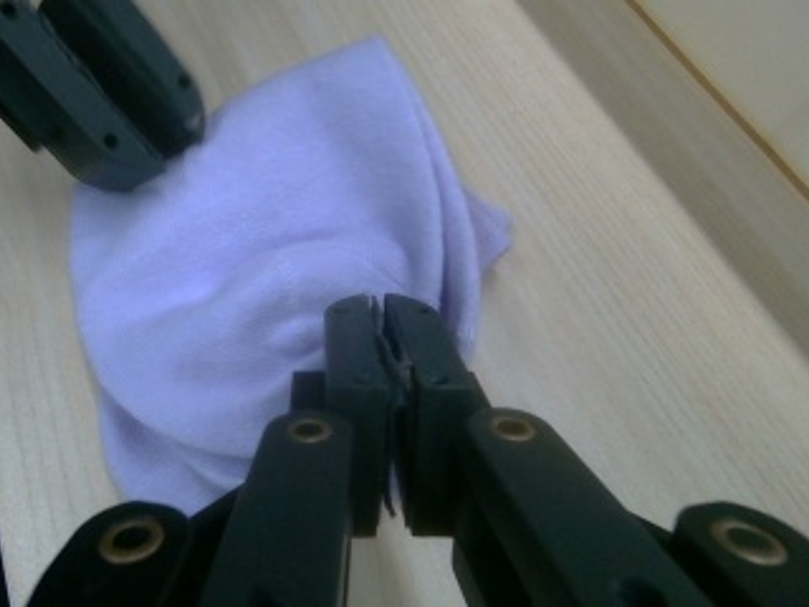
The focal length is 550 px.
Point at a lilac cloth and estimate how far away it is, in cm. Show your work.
Location: (312, 208)
Edges: (96, 374), (447, 164)
Span in pixels = √((447 − 96)² + (374 − 164)²) = 409 px
Real span ≈ 7.3 cm
Depth = focal length × real span / span in pixels = 550 × 7.3 / 409 = 9.8 cm
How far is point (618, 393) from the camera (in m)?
0.122
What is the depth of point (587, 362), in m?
0.125
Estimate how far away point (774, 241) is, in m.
0.136
